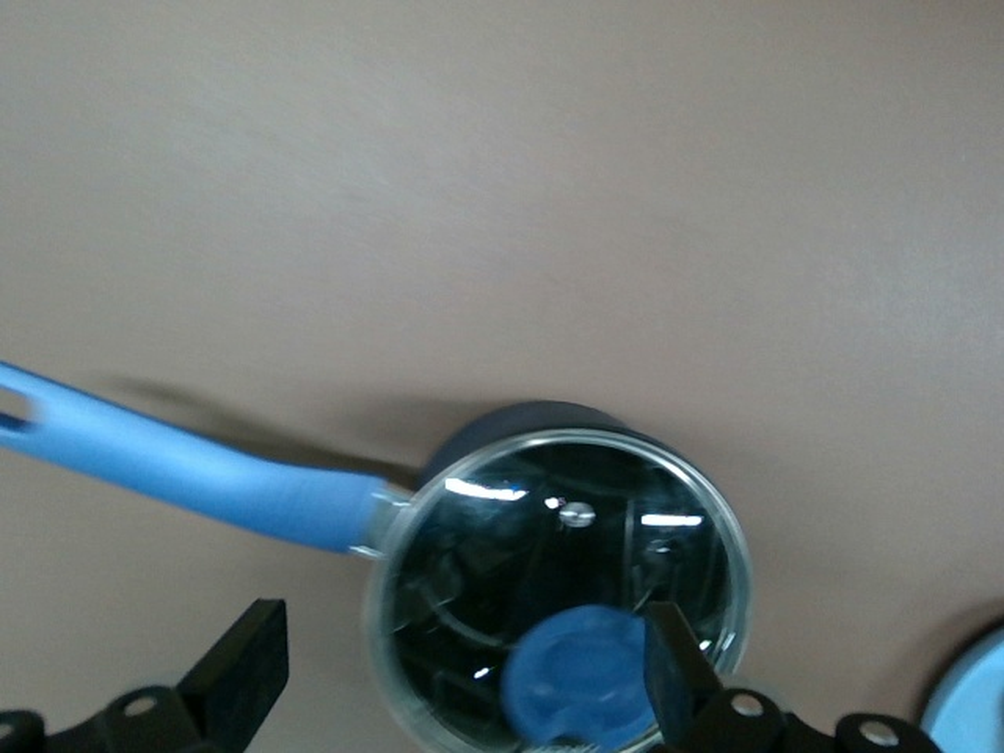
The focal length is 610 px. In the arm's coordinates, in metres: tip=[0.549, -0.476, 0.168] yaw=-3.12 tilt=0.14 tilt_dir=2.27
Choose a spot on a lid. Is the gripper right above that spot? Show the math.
Lid: pixel (556, 521)
Spot straight below the gripper: (462, 487)
Gap right in the picture ≈ 0.040 m
Gap up in the picture ≈ -0.017 m
Picture right, in the arm's axes = (cos(yaw), sin(yaw)) = (cos(-3.12), sin(-3.12)) = (-1.000, -0.022)
Picture up, in the arm's axes = (-sin(yaw), cos(yaw)) = (0.022, -1.000)
Move = gap right × picture right + gap up × picture up = 0.040 × (-1.000, -0.022) + (-0.017) × (0.022, -1.000) = (-0.040, 0.016) m
Goal = tip + move = (0.549, -0.476) + (-0.040, 0.016) = (0.509, -0.460) m
Length of the move = √((-0.040)² + 0.016²) = 0.043 m
Lined up (within 0.02 m)? 0.043 ≥ 0.02, so no
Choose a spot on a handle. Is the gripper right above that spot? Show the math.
Handle: pixel (319, 509)
Spot straight below the gripper: (462, 487)
Gap right in the picture ≈ -0.060 m
Gap up in the picture ≈ -0.008 m
Picture right, in the arm's axes = (cos(yaw), sin(yaw)) = (cos(-3.12), sin(-3.12)) = (-1.000, -0.022)
Picture up, in the arm's axes = (-sin(yaw), cos(yaw)) = (0.022, -1.000)
Move = gap right × picture right + gap up × picture up = -0.060 × (-1.000, -0.022) + (-0.008) × (0.022, -1.000) = (0.060, 0.009) m
Goal = tip + move = (0.549, -0.476) + (0.060, 0.009) = (0.609, -0.467) m
Length of the move = √(0.060² + 0.009²) = 0.061 m
Lined up (within 0.02 m)? 0.061 ≥ 0.02, so no
